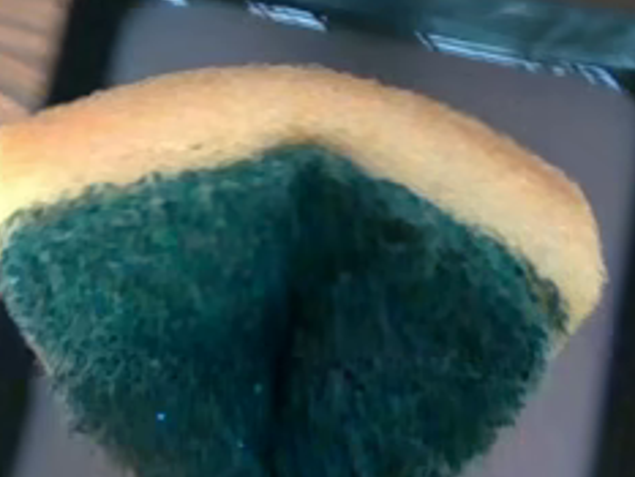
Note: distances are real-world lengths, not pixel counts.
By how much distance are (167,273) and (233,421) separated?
1.3cm

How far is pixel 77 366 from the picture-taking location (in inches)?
2.87

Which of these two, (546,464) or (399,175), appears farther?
(546,464)

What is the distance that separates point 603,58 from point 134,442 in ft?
0.775

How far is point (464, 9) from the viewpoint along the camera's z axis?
0.865 feet

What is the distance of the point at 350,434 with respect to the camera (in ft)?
0.245

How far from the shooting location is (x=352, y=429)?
75 millimetres

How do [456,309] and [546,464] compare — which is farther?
[546,464]

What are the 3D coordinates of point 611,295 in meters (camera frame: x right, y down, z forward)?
(0.090, 0.017, 0.281)

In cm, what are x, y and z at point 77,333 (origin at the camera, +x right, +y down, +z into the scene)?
(-2.0, 0.8, 7.2)

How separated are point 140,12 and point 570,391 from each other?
0.182 meters

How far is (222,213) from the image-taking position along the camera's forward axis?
0.072 meters

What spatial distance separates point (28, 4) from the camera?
0.289 meters

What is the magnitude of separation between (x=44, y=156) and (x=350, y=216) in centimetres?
2.6

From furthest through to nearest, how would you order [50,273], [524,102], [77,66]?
[524,102]
[77,66]
[50,273]

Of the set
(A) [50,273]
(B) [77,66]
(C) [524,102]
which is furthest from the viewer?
(C) [524,102]

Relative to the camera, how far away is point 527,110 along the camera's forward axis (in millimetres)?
283

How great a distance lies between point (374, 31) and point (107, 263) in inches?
8.89

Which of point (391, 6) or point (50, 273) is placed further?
point (391, 6)

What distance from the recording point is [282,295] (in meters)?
0.075

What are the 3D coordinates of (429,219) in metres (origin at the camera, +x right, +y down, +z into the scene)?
(0.009, -0.002, 0.074)

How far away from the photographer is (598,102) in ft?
0.929
